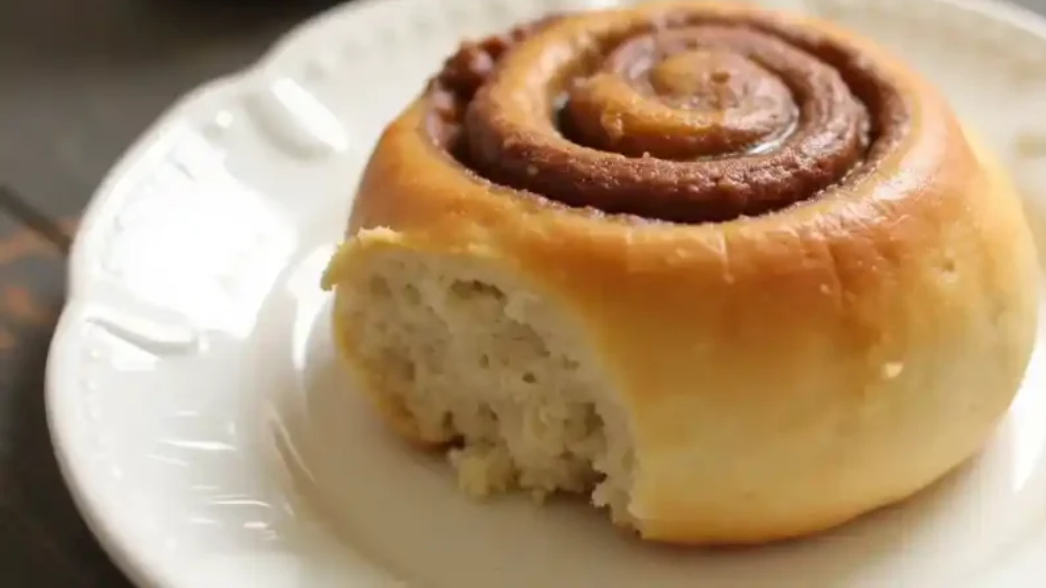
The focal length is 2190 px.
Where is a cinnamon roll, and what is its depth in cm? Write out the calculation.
Location: (690, 271)
Opposite edges: (345, 238), (1034, 303)
Span in pixels = √((1034 - 345)² + (303 - 238)²) = 692 px
Real span ≈ 9.8 cm
Distance = focal length × real span / span in pixels = 2190 × 9.8 / 692 = 31.0 cm
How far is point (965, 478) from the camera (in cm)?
32.2
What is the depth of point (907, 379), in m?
0.302
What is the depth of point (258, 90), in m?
0.378
